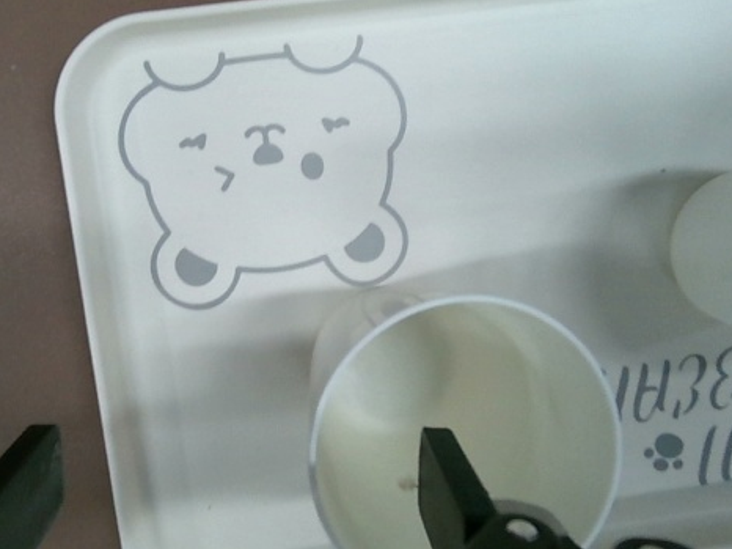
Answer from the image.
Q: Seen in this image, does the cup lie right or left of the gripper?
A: Right.
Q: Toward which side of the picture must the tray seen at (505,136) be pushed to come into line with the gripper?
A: Left.
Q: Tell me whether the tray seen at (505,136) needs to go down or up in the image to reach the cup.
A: Down.
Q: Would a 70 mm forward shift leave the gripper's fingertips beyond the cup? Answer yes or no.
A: Yes.
